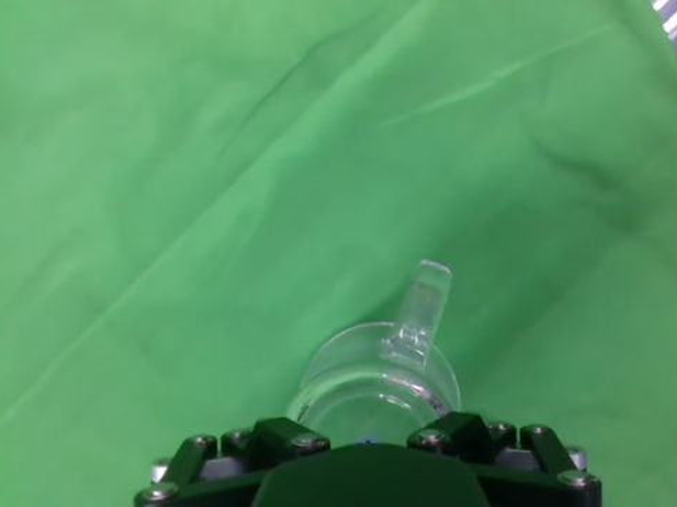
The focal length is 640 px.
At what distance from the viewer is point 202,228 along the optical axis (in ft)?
1.037

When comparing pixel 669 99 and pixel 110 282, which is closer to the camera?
pixel 110 282

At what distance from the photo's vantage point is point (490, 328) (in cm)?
41.7

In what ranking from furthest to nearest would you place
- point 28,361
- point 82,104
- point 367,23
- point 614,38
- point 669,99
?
point 669,99, point 614,38, point 28,361, point 367,23, point 82,104

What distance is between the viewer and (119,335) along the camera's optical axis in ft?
1.078

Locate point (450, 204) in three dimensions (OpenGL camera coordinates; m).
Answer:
(0.064, 0.028, -0.360)

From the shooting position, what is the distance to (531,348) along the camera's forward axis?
1.441ft

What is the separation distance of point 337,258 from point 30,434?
179mm

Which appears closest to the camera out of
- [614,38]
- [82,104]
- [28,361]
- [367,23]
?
[82,104]

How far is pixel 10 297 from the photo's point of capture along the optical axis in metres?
0.301

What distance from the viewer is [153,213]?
30.5 cm

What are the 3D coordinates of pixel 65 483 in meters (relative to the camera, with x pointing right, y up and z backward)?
(-0.147, -0.124, -0.358)

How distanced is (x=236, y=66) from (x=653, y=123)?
0.255m

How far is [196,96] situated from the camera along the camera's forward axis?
28.6 cm

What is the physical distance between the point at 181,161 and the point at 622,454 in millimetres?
455

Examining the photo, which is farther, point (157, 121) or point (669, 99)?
point (669, 99)

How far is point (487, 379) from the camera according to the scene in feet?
1.439

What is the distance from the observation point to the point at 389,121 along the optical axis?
1.057ft

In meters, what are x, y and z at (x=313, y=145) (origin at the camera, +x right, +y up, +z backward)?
(-0.012, 0.053, -0.315)

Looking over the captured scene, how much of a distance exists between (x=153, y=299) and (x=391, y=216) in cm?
13.1

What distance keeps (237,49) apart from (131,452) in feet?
0.743

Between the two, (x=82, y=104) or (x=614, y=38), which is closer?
(x=82, y=104)

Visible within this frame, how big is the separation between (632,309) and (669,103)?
156 mm
